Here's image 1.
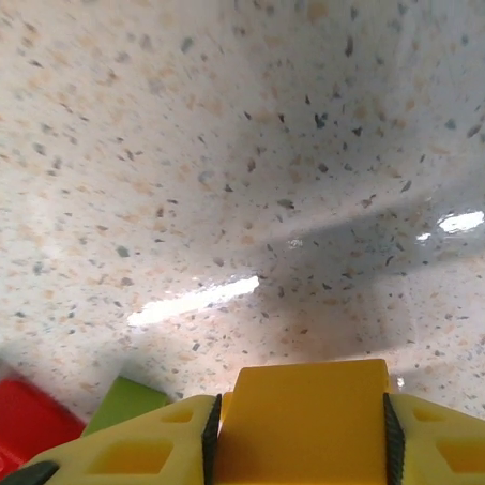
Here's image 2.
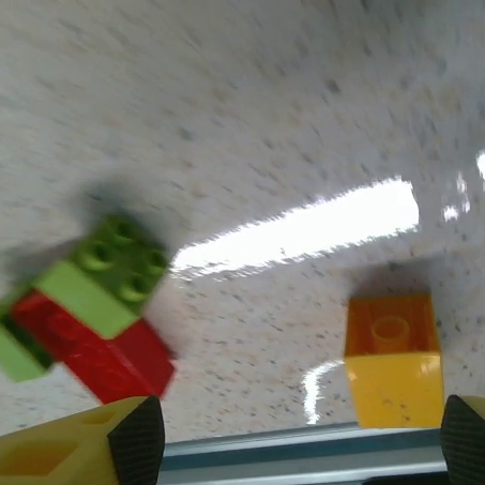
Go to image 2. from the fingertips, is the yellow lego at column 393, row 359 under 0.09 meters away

yes

